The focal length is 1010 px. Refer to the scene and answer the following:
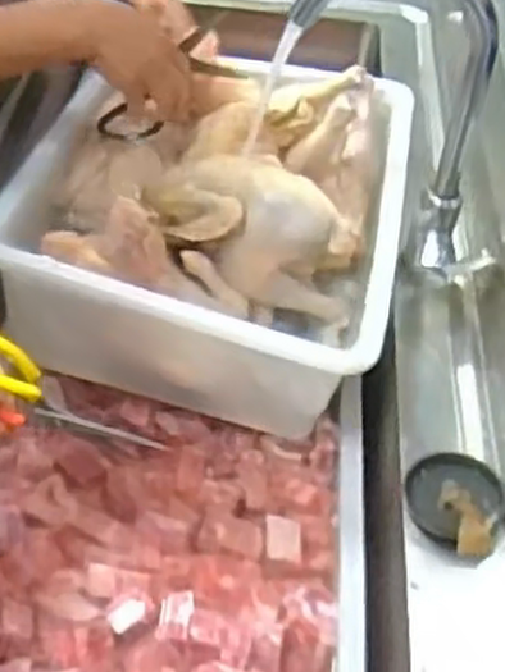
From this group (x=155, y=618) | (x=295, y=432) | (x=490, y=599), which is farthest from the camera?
(x=295, y=432)

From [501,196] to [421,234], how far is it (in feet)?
0.262

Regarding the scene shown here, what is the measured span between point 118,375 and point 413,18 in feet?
2.132

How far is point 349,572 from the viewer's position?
845 mm

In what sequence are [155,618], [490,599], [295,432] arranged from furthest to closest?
[295,432], [155,618], [490,599]

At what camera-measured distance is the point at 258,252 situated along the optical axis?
90.4 cm

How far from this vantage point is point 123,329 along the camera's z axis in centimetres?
89.7

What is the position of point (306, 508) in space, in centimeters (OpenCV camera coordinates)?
(4.9, 15.9, 93.3)

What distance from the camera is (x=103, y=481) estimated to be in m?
0.939

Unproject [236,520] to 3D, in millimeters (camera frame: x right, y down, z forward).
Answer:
(-15, 168, 922)

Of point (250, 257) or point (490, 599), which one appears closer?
point (490, 599)

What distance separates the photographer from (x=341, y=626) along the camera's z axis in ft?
2.671

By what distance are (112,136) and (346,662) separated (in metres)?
0.582

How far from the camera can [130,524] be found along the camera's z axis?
90.5 centimetres

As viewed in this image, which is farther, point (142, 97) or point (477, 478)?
point (142, 97)

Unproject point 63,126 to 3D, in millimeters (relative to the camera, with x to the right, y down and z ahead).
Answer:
(-193, -214, 1011)

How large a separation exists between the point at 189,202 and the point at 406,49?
1.586 ft

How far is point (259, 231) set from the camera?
902 mm

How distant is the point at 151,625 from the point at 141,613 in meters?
0.016

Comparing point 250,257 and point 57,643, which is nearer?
point 57,643

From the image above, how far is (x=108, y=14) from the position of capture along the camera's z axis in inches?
36.06

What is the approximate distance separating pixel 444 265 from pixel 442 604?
31.9 cm

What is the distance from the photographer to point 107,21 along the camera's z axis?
91.8cm
